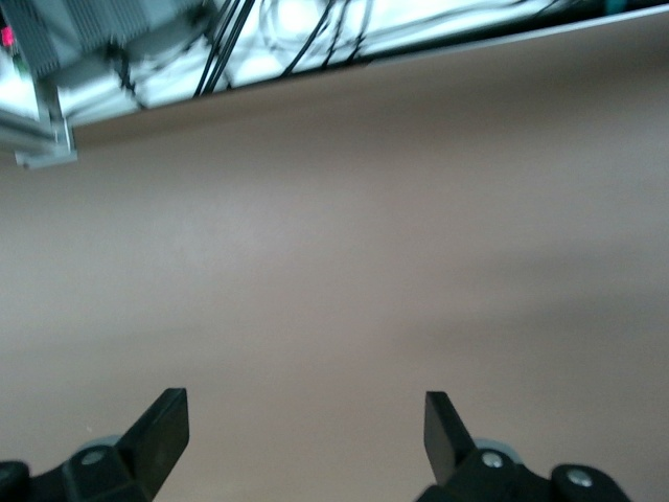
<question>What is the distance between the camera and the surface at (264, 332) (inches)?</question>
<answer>roughly 20.1 in</answer>
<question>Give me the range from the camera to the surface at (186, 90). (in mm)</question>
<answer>roughly 504 mm</answer>
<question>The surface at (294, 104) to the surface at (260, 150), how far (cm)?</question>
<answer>roughly 7.0 cm</answer>
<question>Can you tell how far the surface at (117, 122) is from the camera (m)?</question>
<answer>roughly 0.522 m</answer>
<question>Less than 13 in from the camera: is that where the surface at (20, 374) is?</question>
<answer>no</answer>
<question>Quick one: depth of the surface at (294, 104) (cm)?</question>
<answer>roughly 49.5 cm</answer>
